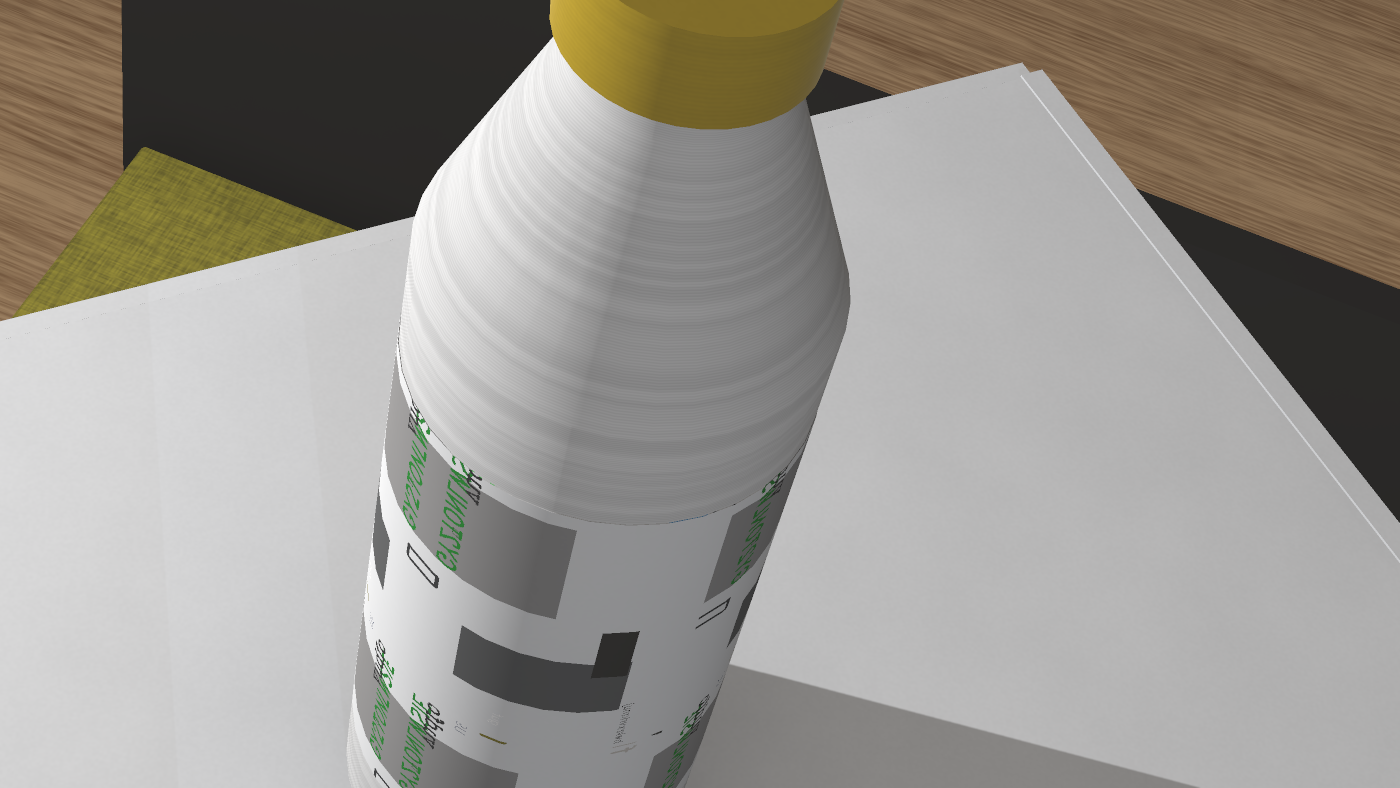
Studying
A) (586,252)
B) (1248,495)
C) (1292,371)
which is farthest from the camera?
(1292,371)

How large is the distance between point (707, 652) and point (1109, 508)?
0.433 feet

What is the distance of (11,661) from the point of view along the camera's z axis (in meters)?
0.37

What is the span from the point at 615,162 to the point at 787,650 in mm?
158

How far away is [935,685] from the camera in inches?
15.50

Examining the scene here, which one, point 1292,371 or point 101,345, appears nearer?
point 101,345

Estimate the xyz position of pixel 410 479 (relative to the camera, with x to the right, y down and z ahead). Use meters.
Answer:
(-0.036, 0.011, 0.294)

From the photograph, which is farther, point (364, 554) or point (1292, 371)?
point (1292, 371)

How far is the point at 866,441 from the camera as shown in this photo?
1.390ft

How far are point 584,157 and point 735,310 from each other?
2.4 cm

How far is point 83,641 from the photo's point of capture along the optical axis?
1.214 feet

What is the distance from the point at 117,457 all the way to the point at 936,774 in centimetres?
14.4

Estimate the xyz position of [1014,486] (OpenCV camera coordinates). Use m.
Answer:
(0.056, 0.016, 0.423)

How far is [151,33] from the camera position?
1098mm

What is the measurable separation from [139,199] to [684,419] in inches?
35.96

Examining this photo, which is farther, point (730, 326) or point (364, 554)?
point (364, 554)

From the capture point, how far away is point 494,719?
0.32 metres

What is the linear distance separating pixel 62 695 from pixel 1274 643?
0.20m

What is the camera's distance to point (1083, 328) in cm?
45.1

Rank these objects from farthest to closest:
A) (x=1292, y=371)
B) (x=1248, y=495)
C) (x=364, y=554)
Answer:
(x=1292, y=371) > (x=1248, y=495) > (x=364, y=554)

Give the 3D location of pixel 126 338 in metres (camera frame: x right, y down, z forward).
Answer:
(-0.098, -0.010, 0.408)

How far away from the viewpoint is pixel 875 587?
0.40m

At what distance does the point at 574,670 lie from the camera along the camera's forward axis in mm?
304
